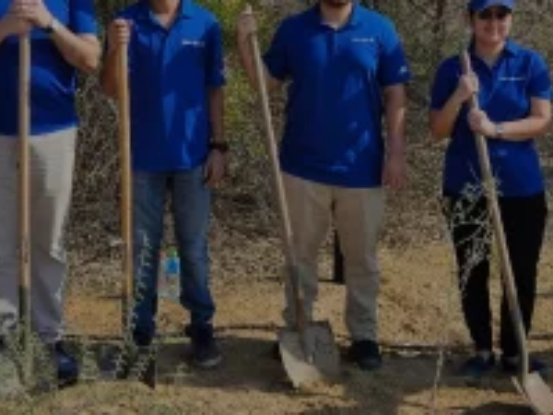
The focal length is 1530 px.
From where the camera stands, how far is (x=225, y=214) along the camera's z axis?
826 centimetres

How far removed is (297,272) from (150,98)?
2.75 feet

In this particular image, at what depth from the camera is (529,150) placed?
514cm

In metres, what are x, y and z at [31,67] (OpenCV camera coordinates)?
(-0.80, -0.46, 5.03)

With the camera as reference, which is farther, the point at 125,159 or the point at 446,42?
the point at 446,42

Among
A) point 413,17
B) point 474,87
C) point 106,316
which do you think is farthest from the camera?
point 413,17

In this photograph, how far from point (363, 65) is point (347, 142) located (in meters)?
0.27

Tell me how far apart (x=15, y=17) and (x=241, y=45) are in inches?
35.3

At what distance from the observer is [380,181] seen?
5321 mm

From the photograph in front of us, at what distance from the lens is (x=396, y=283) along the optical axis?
277 inches

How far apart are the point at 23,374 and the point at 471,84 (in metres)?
1.72

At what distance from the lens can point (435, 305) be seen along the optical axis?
6703mm

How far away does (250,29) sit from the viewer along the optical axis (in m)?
5.19

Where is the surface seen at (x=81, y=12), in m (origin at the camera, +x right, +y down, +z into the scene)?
(-0.64, -0.64, 5.02)

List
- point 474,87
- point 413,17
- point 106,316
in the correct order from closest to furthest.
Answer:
point 474,87, point 106,316, point 413,17

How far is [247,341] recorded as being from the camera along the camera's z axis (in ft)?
20.1

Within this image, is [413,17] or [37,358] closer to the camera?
[37,358]

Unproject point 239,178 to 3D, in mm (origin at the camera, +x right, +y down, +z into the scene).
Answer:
(-206, -160, 8453)

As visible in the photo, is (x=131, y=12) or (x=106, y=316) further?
(x=106, y=316)

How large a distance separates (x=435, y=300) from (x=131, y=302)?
2.02 meters

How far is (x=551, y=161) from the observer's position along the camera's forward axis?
10.3m

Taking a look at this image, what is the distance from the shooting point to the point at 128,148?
507 centimetres

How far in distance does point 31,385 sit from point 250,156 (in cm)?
355
